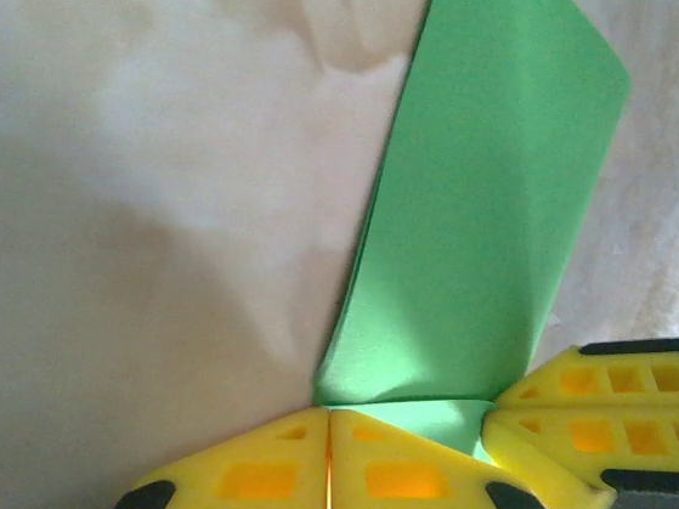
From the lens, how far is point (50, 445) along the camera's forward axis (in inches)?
2.32

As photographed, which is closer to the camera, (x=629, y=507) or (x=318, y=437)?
(x=318, y=437)

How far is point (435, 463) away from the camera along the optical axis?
0.070 meters

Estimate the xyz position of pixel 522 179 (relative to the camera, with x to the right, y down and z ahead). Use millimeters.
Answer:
(47, -19, 125)

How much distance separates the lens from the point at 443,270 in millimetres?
111

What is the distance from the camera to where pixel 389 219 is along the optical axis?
9.2 centimetres

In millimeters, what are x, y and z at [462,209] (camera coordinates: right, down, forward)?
(28, -10, 109)

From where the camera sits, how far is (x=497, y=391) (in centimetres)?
14.9

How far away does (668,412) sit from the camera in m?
0.123

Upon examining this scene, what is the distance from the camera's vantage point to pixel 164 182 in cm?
6.0

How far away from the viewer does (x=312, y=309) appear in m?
0.085

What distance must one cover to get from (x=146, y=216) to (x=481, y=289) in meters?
0.091

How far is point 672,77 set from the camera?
18.5 centimetres

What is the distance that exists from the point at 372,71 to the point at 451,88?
0.074 ft

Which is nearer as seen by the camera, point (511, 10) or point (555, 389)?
point (511, 10)

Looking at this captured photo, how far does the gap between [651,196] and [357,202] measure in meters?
0.180

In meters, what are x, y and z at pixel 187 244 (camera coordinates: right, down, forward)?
(-0.021, -0.001, 0.065)

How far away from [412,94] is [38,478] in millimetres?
83

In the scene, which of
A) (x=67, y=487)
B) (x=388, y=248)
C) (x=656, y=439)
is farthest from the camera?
(x=656, y=439)

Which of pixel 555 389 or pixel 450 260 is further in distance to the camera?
pixel 555 389

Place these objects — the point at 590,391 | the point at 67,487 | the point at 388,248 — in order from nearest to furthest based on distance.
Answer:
the point at 67,487
the point at 388,248
the point at 590,391

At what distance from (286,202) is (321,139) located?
12 mm

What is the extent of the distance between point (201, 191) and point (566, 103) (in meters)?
0.109
